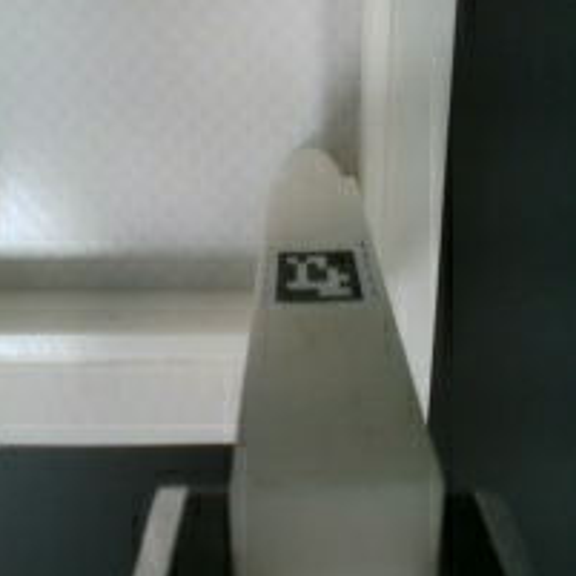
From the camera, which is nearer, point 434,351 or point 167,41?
point 167,41

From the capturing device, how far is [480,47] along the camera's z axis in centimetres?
17.7

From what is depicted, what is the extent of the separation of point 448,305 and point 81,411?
0.512ft

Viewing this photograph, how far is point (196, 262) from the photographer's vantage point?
7.72 inches

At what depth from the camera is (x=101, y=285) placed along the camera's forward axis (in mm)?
199

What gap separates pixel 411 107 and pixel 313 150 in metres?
0.043

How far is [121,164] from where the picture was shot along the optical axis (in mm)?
188

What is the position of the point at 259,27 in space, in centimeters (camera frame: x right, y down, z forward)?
(-1.1, -5.7, 17.6)

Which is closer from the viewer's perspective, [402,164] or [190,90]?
[402,164]

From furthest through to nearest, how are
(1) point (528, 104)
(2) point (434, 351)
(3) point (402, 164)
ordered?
(2) point (434, 351)
(1) point (528, 104)
(3) point (402, 164)

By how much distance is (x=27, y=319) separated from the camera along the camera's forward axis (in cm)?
18.8

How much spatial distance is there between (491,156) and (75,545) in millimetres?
220

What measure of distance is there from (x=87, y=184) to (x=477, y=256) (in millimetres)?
166

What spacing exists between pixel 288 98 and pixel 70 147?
0.294ft

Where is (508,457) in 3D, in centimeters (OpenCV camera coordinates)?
(10.5, 4.5, 21.5)

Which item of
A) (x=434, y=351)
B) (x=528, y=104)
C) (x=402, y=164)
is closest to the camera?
(x=402, y=164)

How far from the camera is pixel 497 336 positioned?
0.202 m

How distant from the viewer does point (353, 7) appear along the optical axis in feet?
0.570

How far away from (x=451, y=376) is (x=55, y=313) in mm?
173

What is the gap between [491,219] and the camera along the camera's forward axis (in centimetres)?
19.1

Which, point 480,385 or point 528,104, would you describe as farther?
point 480,385

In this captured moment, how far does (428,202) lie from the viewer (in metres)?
0.162

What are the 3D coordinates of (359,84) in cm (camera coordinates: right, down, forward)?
(2.9, -4.6, 17.9)
